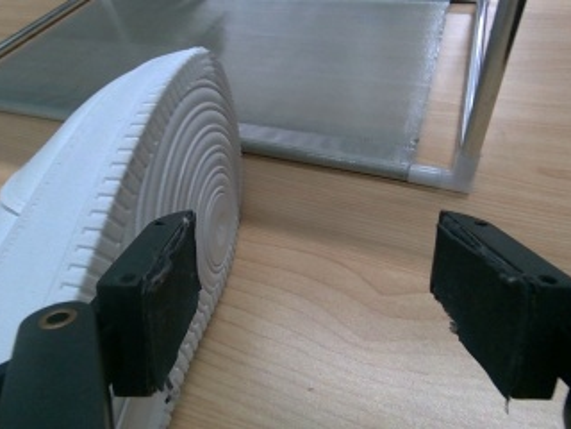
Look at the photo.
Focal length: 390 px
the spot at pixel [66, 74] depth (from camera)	367 mm
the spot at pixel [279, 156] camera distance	260 mm
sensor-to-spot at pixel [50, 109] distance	328 mm
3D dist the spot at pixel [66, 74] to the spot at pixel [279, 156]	250 mm
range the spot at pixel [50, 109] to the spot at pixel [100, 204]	278 mm
